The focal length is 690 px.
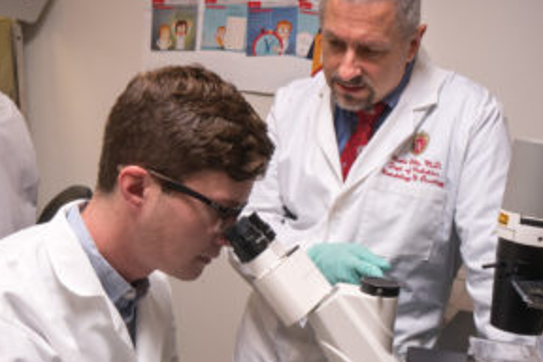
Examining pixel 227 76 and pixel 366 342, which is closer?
pixel 366 342

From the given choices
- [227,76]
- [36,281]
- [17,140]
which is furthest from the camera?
[227,76]

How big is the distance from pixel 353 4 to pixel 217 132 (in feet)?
2.10

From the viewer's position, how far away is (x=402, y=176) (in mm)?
1650

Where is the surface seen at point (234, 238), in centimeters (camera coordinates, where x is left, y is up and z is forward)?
(6, -9, 105)

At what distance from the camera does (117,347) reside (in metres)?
1.02

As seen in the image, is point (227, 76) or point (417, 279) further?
point (227, 76)

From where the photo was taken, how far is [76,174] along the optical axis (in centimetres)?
321

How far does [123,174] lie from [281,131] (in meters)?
0.83

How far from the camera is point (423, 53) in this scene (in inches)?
69.6

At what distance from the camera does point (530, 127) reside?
7.70ft

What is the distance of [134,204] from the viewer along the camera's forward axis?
41.2 inches

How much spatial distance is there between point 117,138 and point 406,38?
780 mm

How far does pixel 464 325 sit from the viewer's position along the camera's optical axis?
2.09 m

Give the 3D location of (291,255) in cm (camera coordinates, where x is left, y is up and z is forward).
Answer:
(-3, -11, 103)

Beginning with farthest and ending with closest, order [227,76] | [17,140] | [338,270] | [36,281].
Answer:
[227,76] → [17,140] → [338,270] → [36,281]

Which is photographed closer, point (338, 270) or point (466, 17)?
point (338, 270)

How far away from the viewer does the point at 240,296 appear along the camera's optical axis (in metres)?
2.83

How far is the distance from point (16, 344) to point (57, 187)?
249cm

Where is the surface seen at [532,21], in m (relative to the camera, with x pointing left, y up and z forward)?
(-0.85, 0.51, 2.35)

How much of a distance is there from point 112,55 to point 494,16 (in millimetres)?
1605

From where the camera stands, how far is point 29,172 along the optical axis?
228 centimetres

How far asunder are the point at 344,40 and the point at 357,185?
34 centimetres
